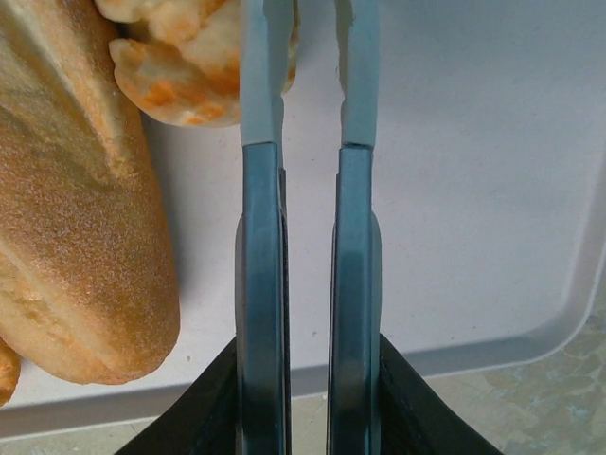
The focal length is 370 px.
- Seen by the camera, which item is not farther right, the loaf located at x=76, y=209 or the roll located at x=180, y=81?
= the loaf
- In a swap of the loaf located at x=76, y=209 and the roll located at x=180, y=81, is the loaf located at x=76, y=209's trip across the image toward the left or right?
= right
